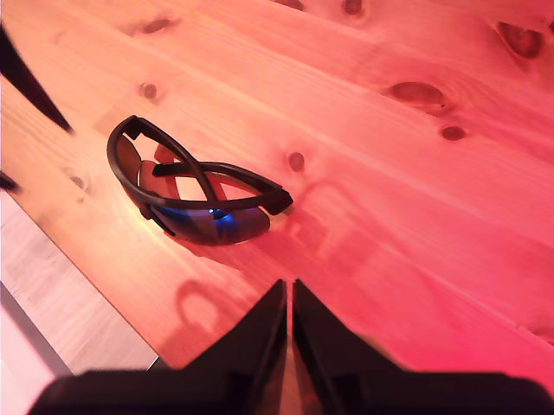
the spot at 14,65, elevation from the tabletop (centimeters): 13
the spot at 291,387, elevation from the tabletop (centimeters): 0
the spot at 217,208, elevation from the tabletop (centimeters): 4
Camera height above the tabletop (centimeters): 22
